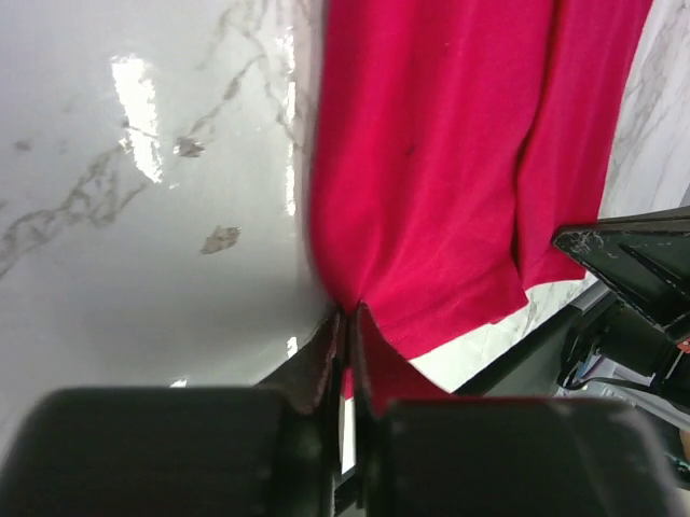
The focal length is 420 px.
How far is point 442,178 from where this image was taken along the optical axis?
6.32 inches

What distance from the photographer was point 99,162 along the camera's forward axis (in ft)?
0.269

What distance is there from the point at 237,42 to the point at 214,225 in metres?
0.042

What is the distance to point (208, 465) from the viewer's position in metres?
0.030

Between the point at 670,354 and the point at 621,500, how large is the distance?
49.6cm

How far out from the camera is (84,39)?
0.240 ft

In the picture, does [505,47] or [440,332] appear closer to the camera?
[505,47]

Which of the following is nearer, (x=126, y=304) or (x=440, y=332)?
(x=126, y=304)

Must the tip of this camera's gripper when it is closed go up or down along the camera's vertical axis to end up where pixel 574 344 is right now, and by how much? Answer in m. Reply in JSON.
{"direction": "down", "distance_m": 0.063}

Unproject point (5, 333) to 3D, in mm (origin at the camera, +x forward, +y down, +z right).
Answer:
(82, 14, -68)

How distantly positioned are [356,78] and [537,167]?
133 millimetres

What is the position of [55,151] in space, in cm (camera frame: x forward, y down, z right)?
(7.6, -2.0, -5.4)

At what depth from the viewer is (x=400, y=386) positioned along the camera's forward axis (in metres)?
0.077

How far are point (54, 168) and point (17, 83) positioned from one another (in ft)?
0.048

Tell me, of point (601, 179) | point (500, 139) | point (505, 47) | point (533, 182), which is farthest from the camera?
point (601, 179)

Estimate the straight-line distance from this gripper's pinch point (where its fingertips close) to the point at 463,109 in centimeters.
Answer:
8.5

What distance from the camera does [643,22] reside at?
231mm

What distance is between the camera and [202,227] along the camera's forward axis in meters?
0.103

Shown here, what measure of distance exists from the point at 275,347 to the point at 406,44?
10.1 cm

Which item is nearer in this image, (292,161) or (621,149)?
(292,161)

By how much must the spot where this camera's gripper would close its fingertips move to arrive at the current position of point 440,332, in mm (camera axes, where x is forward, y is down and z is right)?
(49, 15, 44)

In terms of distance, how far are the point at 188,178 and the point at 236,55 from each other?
0.029m

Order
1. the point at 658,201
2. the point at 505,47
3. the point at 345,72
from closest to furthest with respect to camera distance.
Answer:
the point at 345,72, the point at 505,47, the point at 658,201

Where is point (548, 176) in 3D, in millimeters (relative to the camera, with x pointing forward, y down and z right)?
(218, -44, 103)

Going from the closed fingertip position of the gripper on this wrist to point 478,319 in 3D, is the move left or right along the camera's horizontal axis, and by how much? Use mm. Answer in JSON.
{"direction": "right", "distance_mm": 66}

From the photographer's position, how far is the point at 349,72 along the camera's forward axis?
0.361 feet

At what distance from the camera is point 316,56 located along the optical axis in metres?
0.106
